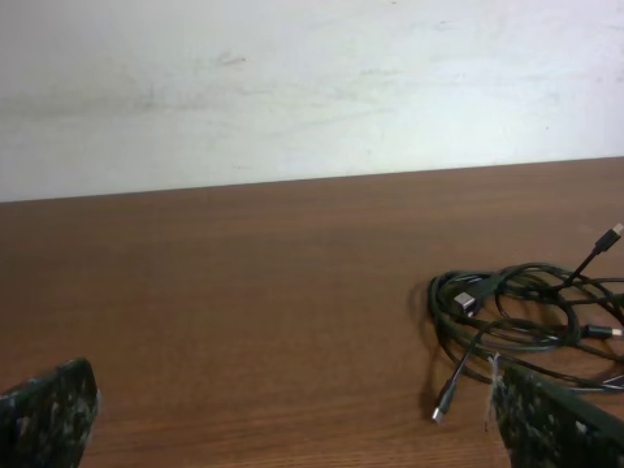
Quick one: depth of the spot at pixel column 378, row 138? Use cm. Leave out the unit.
61.0
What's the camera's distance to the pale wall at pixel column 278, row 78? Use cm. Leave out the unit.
55.7
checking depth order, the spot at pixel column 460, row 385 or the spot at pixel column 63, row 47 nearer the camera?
spot at pixel column 460, row 385
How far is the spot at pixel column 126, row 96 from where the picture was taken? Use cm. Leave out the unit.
55.0
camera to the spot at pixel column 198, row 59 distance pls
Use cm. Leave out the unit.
53.6
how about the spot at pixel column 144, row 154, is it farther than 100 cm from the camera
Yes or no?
No
